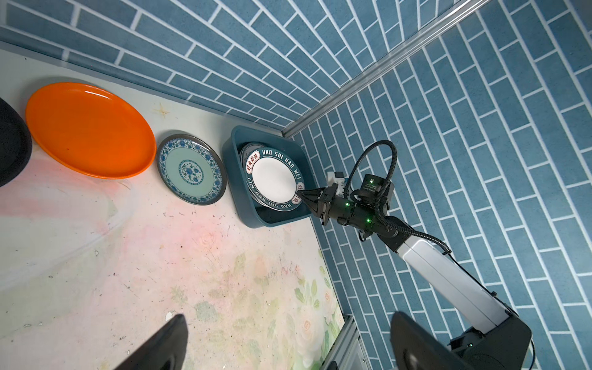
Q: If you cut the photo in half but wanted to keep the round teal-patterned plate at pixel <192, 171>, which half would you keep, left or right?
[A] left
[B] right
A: A
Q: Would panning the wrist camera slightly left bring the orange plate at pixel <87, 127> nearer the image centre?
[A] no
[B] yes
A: B
